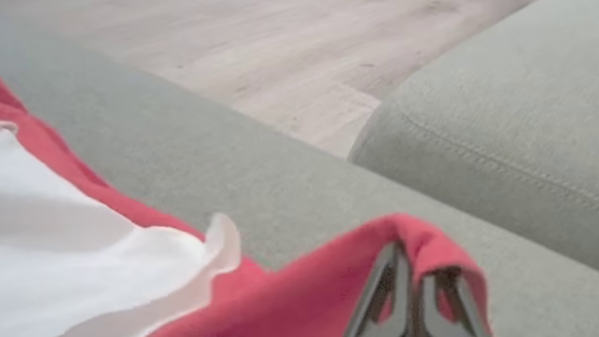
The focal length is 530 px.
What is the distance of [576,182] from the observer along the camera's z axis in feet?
1.29

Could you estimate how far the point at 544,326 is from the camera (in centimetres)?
21.4

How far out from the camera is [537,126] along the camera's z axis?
0.44 meters

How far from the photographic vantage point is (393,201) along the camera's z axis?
304mm

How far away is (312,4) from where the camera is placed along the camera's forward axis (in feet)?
5.75

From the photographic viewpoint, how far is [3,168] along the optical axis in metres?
0.18

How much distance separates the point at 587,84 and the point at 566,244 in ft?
0.63

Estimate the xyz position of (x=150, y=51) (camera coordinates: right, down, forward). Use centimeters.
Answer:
(-33.9, -27.0, 136.6)

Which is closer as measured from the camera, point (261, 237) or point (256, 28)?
point (261, 237)

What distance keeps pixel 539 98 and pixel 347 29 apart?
3.885 ft

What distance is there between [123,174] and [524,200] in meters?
0.29

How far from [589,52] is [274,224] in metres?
0.47

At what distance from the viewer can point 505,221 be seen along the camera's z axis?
0.41m

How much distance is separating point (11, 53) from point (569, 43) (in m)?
0.54

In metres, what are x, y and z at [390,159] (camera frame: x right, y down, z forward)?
(0.081, -0.008, 0.469)

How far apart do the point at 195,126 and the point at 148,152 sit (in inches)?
1.58

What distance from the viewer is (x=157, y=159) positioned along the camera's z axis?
12.48 inches

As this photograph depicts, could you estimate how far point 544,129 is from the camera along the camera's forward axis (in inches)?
16.98

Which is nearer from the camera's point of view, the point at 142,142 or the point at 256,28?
the point at 142,142

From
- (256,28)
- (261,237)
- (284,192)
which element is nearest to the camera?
(261,237)

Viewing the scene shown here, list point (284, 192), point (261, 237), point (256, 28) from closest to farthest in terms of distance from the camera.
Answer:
point (261, 237)
point (284, 192)
point (256, 28)

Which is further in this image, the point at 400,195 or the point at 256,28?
the point at 256,28

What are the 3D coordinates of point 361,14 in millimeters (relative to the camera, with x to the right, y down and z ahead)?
(200, -481, 1708)
